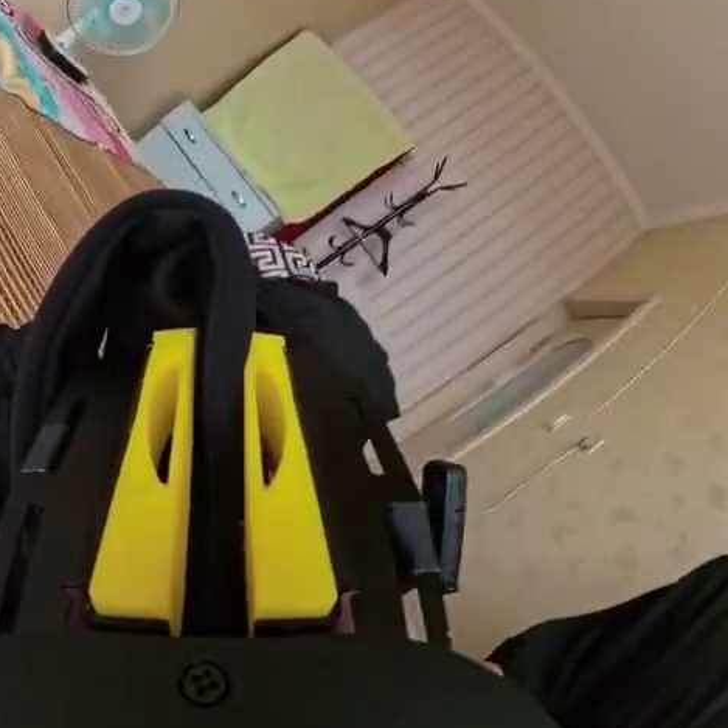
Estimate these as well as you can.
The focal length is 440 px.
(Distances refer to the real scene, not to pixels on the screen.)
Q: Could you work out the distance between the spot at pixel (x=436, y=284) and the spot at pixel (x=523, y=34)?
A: Roughly 194 cm.
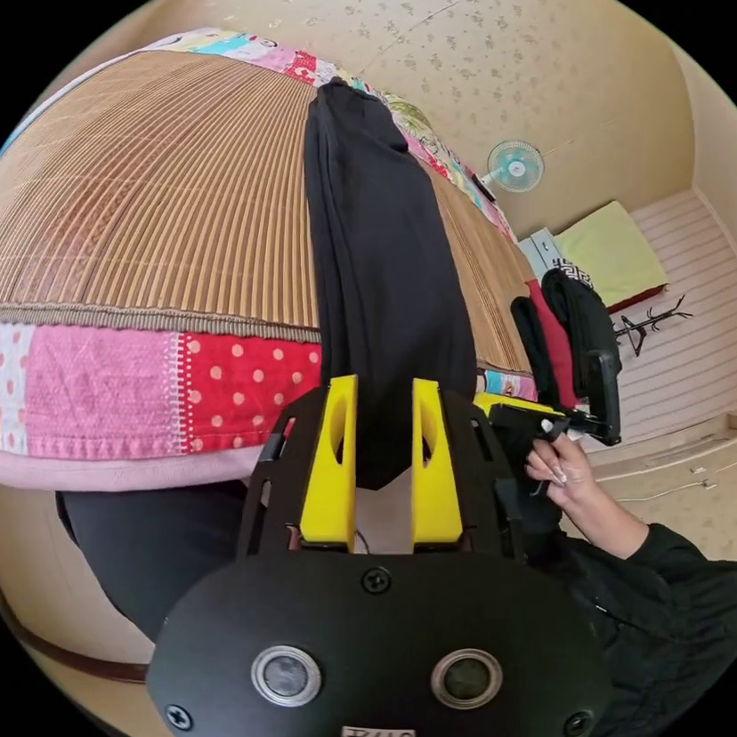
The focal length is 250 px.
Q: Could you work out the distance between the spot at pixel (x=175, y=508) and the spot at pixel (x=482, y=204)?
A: Roughly 161 cm.
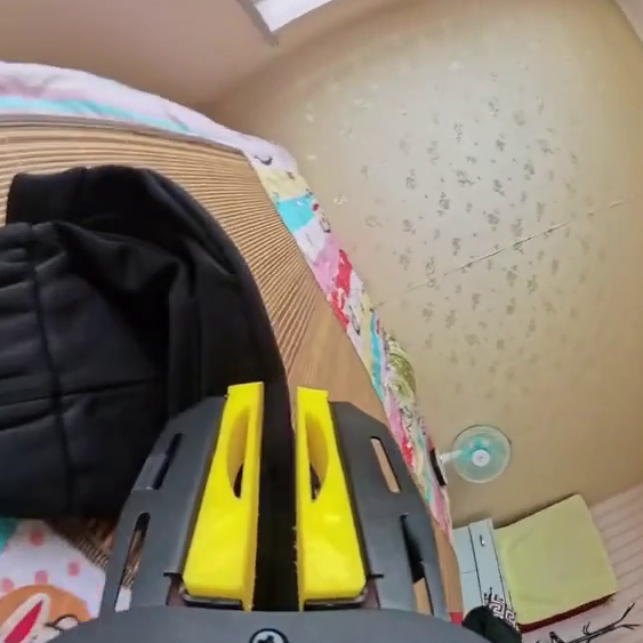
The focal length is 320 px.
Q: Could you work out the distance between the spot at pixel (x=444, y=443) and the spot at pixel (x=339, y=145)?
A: Roughly 194 cm.
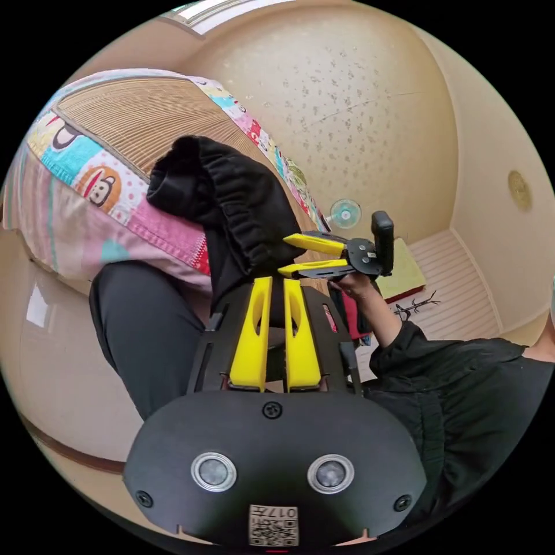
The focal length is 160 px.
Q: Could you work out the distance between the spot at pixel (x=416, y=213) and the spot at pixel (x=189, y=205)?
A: Roughly 316 cm.
